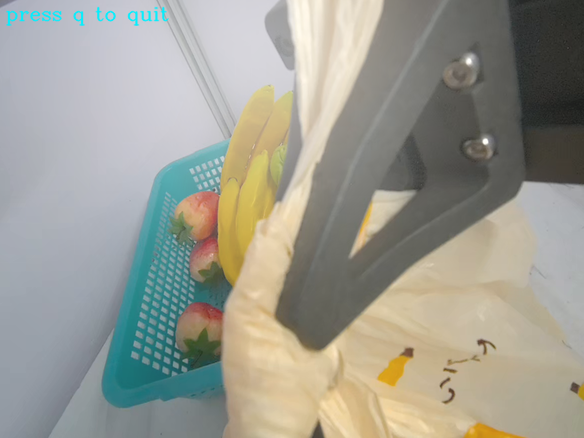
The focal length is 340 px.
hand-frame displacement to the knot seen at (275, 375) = 0.2 cm to the left, 2.9 cm up, 1.3 cm back.
